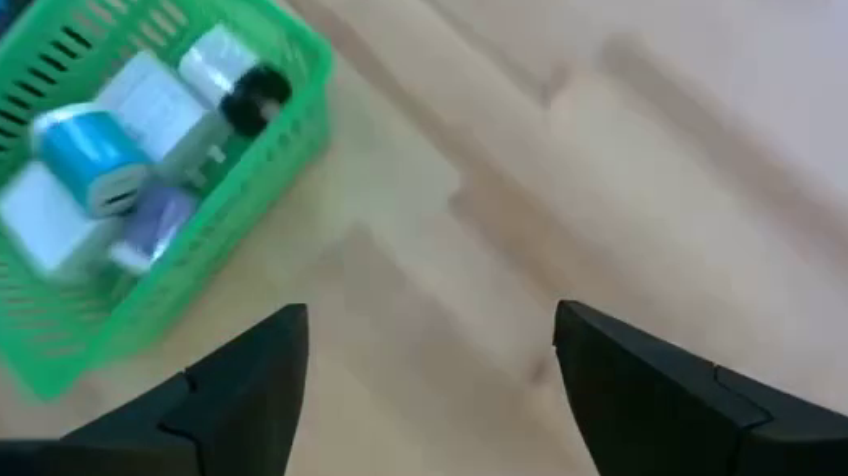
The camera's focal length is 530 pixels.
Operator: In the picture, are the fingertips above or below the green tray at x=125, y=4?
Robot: In the picture, the fingertips are below the green tray at x=125, y=4.
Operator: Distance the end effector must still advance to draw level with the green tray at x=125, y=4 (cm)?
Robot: Still 14.2 centimetres.
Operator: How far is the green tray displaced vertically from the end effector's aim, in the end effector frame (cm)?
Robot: Jog 7.2 centimetres up.
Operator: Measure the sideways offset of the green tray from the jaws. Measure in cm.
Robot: Just about 12.3 centimetres to the left.
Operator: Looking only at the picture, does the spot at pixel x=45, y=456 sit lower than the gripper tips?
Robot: Yes.
